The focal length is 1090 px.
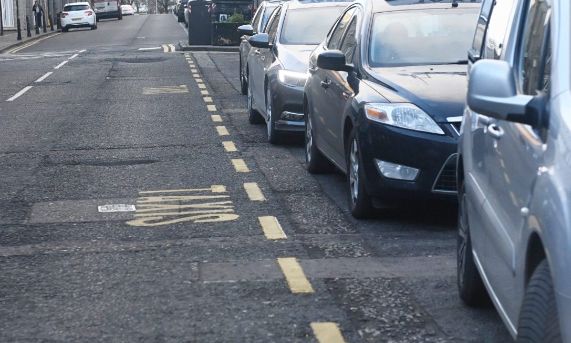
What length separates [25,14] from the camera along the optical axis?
6746cm

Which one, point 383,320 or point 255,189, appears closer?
point 383,320

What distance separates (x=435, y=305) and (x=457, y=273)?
23 centimetres

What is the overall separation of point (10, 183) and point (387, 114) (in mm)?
4028

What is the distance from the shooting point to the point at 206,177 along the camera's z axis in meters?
9.74

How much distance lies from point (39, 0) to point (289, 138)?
67326 millimetres

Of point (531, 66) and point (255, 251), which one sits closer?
point (531, 66)

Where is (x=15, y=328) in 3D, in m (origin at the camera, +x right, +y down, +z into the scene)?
(-1.24, 0.72, 4.99)

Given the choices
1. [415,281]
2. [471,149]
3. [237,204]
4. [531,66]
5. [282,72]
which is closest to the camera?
[531,66]

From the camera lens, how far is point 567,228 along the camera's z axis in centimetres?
288

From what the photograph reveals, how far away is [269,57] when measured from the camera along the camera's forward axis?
12.5m

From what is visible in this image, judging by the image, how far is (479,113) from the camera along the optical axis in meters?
3.57

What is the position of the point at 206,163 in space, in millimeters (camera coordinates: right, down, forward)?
(-767, -74, 10588)

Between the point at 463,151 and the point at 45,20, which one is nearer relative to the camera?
the point at 463,151

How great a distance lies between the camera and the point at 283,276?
5.87 metres

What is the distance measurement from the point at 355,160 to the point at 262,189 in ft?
5.56

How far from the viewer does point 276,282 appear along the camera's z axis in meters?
5.76

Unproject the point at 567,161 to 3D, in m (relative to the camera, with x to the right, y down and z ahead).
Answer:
(0.78, -0.03, 2.99)

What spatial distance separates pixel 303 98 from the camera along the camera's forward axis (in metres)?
10.5

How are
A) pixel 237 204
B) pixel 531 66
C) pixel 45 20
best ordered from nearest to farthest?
pixel 531 66
pixel 237 204
pixel 45 20

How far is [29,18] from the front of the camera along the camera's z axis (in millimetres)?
56579

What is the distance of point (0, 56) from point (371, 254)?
3115 centimetres

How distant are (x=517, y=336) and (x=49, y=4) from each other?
7152 centimetres
